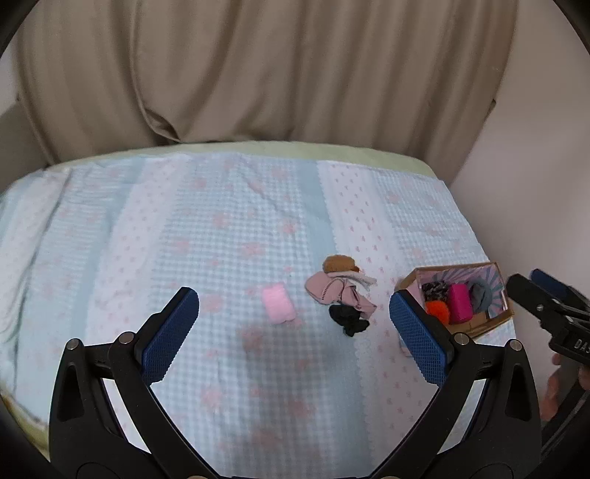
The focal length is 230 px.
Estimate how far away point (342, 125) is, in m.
0.817
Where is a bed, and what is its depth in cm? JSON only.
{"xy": [229, 236], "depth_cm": 51.5}
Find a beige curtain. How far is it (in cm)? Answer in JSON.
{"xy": [258, 74], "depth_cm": 59.0}
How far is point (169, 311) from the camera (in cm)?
8.4
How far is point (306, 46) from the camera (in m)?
0.571
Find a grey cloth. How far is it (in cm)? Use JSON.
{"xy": [479, 293], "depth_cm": 40.8}
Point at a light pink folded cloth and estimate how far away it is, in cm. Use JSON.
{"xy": [277, 304], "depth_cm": 40.3}
